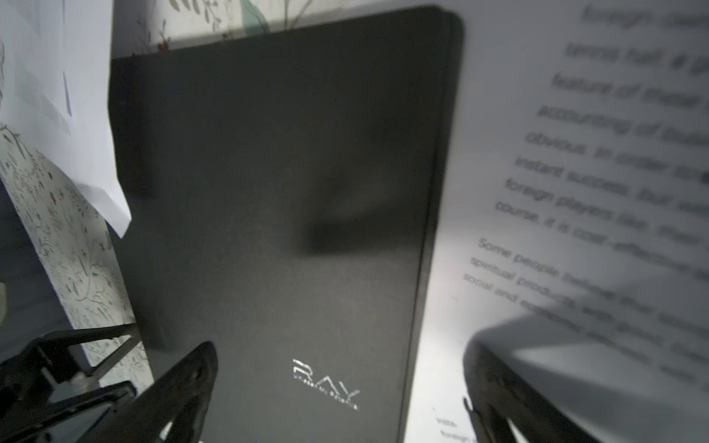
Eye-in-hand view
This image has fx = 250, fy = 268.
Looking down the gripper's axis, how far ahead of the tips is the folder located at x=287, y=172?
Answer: 4.2 centimeters in the pointing direction.
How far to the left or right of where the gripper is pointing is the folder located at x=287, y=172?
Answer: Best guess: 2.2 centimeters to the left.
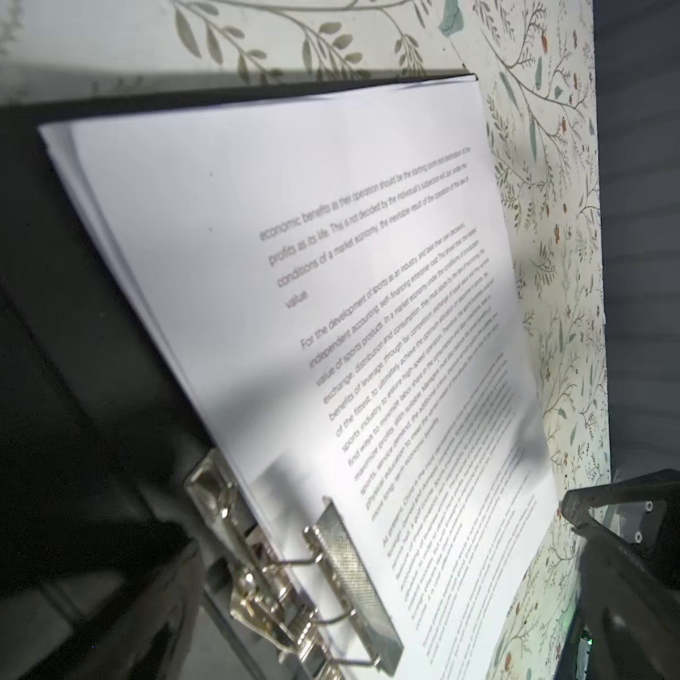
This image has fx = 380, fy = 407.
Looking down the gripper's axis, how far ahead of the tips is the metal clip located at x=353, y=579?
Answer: 2.8 centimeters in the pointing direction.
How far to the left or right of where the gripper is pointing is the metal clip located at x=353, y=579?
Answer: Best guess: 1.2 centimeters to the left.
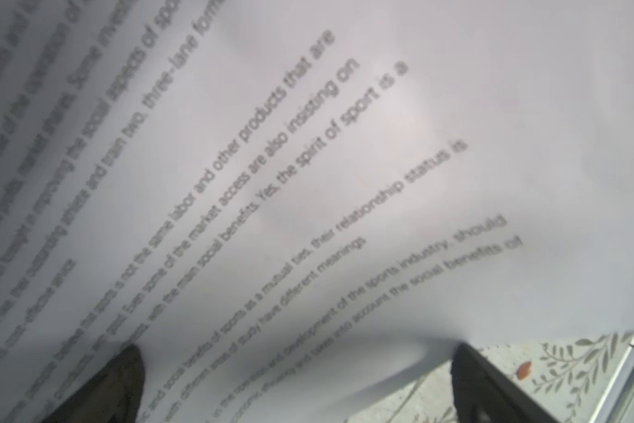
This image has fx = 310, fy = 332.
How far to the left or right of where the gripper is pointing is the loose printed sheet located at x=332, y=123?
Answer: Best guess: 0.9 centimeters to the right.
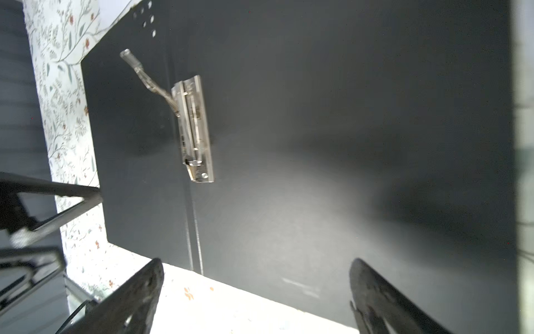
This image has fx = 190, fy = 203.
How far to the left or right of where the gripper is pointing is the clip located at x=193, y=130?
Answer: Best guess: 6.6 centimeters to the left.
